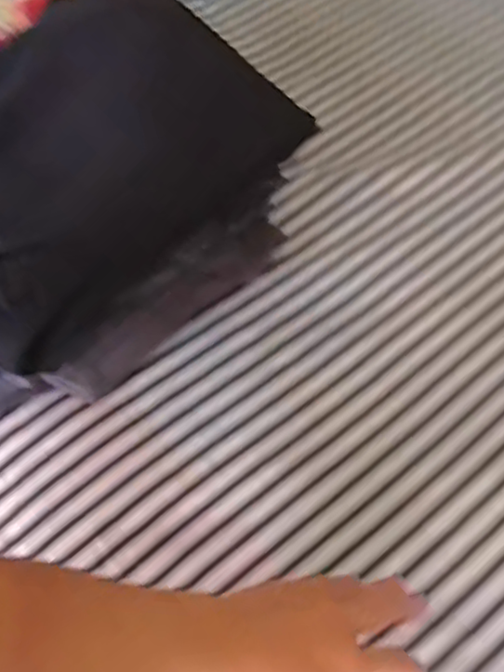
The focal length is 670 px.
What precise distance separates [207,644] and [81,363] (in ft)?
0.907

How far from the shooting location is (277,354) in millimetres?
648

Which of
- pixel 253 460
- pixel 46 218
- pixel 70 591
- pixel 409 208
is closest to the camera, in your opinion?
pixel 70 591

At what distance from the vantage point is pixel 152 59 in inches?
21.47

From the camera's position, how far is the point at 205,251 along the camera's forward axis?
625mm

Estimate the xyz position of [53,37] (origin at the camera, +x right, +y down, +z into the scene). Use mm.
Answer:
(-171, -258, 553)

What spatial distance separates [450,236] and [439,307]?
0.320ft

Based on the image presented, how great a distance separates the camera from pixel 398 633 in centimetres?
52.5

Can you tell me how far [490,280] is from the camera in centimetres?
72.2

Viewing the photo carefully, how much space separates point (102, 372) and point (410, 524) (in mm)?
289

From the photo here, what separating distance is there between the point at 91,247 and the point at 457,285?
1.286 ft

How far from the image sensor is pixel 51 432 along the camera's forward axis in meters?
0.579

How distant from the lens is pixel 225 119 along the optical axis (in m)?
0.525

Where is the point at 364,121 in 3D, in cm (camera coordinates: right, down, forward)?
(13.6, -26.5, 83.3)

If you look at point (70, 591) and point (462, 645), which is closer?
point (70, 591)

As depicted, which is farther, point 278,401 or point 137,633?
point 278,401

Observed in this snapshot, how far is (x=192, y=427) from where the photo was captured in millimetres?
601

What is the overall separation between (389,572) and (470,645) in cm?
7.4

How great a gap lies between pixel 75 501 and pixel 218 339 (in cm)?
19.9

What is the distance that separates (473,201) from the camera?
0.779m

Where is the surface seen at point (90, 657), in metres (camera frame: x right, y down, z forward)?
(-0.086, 0.169, 0.358)

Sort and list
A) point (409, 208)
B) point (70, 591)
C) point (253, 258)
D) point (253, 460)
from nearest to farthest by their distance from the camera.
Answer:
point (70, 591), point (253, 460), point (253, 258), point (409, 208)

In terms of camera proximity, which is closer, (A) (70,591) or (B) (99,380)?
(A) (70,591)
